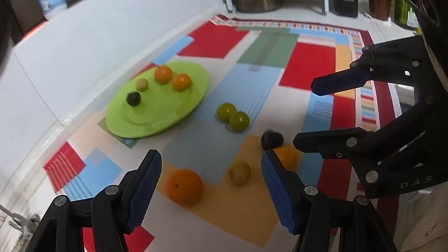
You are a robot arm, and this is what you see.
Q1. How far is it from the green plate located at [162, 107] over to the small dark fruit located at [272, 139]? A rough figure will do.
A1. About 21 centimeters, straight-line.

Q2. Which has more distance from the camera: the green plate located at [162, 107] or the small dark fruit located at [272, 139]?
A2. It's the green plate.

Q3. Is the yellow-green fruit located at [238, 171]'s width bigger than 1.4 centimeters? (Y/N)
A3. Y

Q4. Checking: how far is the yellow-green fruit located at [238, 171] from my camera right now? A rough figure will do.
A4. 19 centimeters from the camera.

